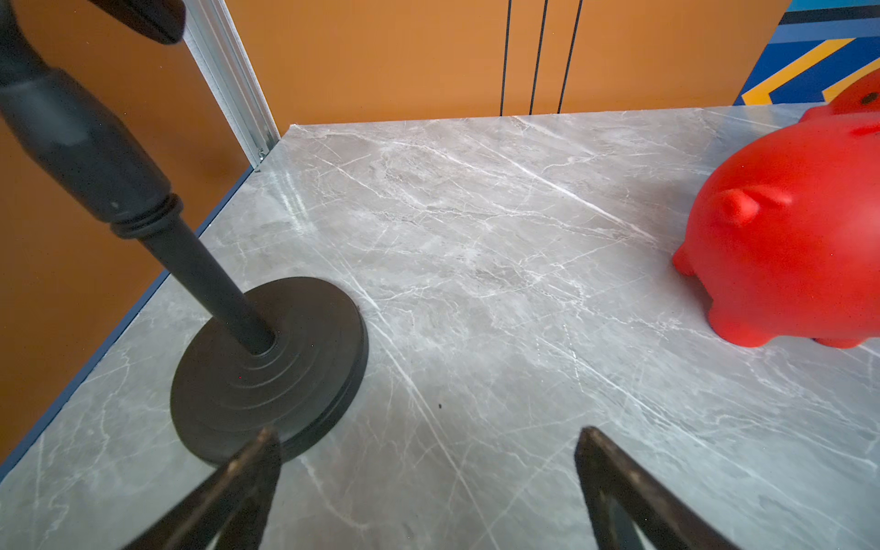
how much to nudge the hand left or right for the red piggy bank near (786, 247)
It's 15.9 cm to the right.
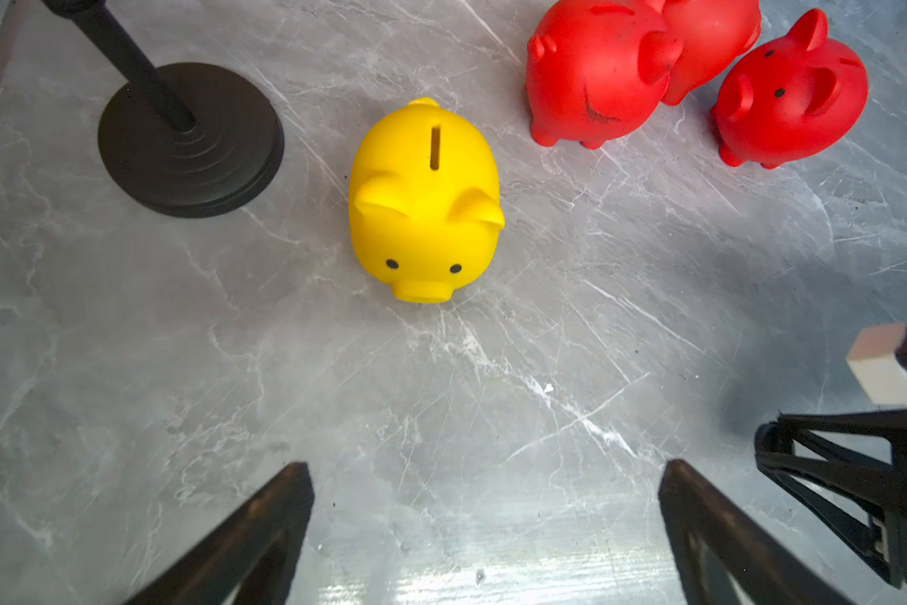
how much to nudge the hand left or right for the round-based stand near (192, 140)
It's 20.7 cm to the left.
